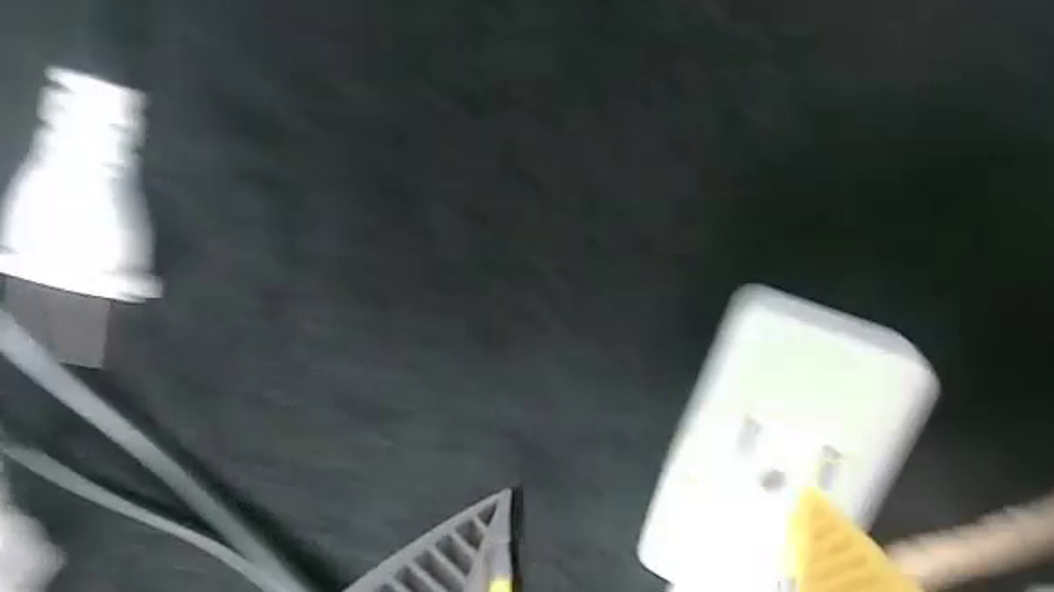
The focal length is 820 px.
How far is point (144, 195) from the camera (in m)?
0.15
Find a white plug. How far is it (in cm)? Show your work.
Pixel: (80, 198)
Endpoints: (80, 73), (80, 293)
Size in pixels = 293 − 73 = 220 px
True size ≈ 4.0 cm
Distance from the camera = focal length × true size / size in pixels = 820 × 4.0 / 220 = 14.9 cm
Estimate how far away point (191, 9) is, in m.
0.14
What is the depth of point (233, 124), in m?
0.14
